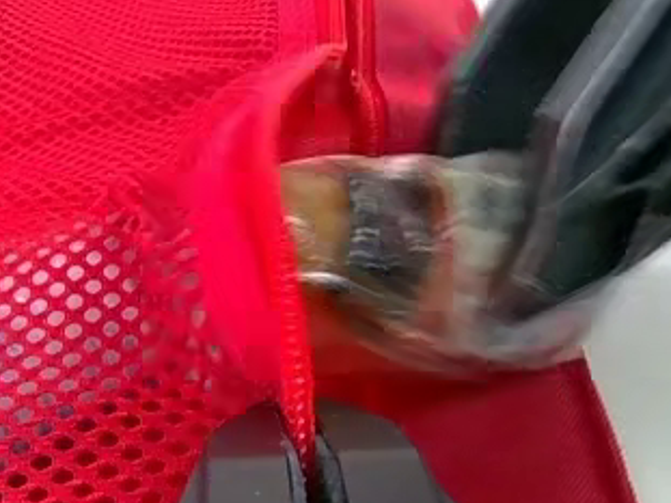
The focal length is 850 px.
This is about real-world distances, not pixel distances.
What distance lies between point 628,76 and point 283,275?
0.048 m

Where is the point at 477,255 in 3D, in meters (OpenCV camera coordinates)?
(0.019, 0.001, 0.122)

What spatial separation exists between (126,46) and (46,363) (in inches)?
4.56

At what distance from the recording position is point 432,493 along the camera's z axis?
0.071 meters

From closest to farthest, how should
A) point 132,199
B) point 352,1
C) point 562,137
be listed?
point 562,137, point 132,199, point 352,1

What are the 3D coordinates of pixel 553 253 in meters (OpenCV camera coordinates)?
(0.028, 0.001, 0.118)

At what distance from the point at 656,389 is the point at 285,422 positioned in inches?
2.79

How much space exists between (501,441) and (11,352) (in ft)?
0.241

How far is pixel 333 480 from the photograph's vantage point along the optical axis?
72 millimetres

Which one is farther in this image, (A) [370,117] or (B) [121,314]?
(A) [370,117]

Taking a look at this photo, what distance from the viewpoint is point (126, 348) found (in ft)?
0.400

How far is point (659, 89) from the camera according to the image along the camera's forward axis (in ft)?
0.362

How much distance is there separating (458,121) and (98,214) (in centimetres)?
6.1

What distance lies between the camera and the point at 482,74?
0.137 m

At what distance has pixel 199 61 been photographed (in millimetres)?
204

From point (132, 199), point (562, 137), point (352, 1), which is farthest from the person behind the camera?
point (352, 1)

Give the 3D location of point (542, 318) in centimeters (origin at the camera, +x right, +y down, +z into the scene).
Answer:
(2.9, 1.0, 12.5)

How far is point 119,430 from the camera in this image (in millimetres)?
111

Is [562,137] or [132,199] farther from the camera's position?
[132,199]

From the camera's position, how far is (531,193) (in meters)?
0.119

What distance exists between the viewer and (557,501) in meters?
0.121
